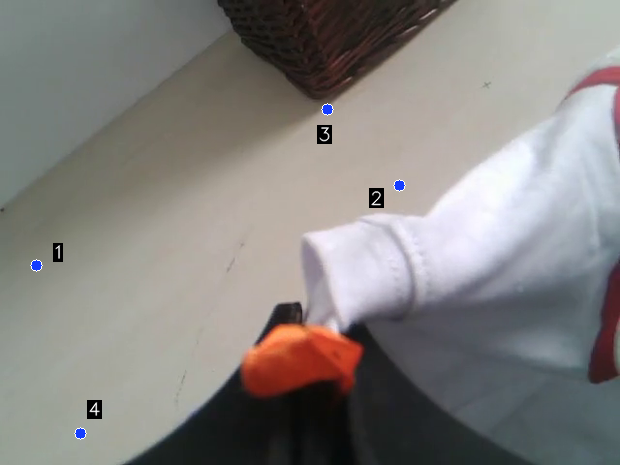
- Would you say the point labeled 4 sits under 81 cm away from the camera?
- Yes.
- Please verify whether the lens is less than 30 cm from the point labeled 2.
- No.
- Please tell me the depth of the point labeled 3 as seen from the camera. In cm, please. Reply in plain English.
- About 55.1 cm from the camera.
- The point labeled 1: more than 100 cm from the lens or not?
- No.
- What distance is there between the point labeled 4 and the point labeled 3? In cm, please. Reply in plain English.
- Roughly 41.2 cm in a straight line.
